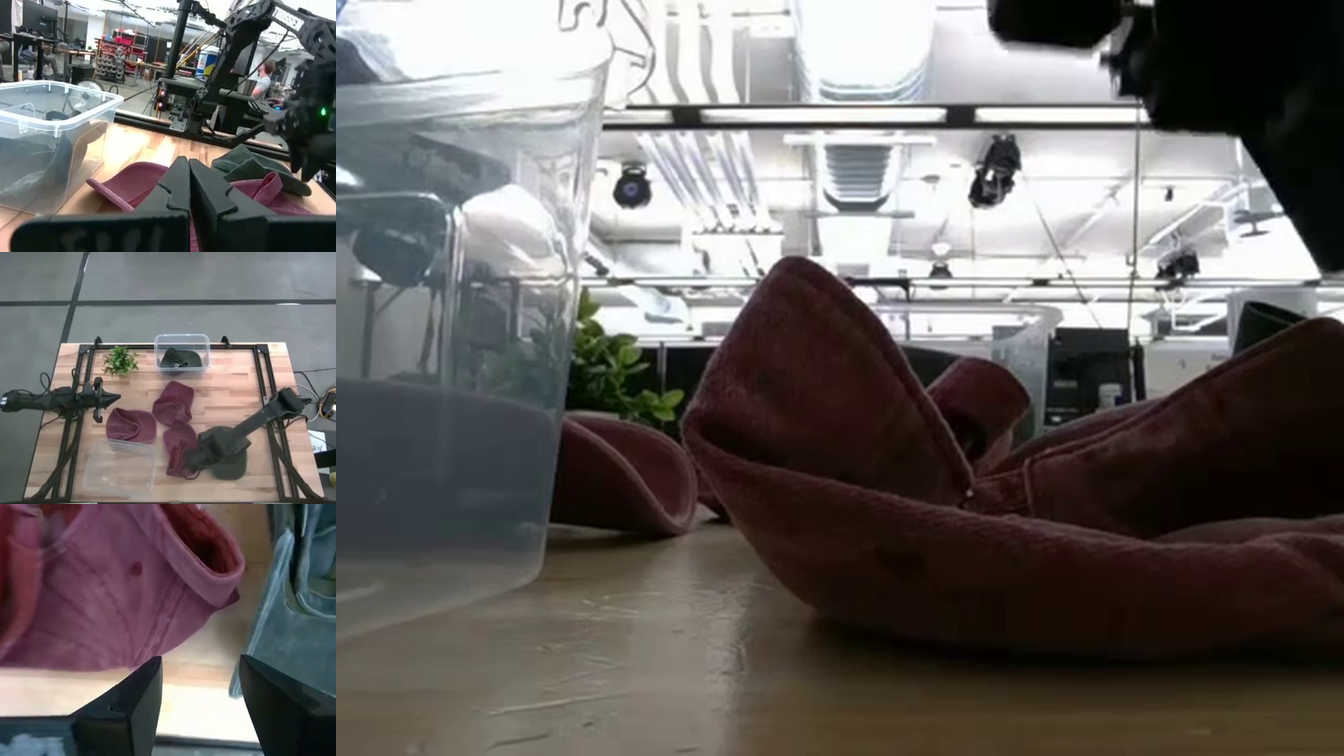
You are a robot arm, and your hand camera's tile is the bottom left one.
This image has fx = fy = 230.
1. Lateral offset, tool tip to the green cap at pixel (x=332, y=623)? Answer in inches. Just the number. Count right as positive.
3.9
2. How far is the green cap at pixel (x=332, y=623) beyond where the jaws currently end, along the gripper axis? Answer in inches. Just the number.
2.4
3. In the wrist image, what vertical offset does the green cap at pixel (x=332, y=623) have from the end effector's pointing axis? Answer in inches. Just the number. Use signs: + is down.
-0.1
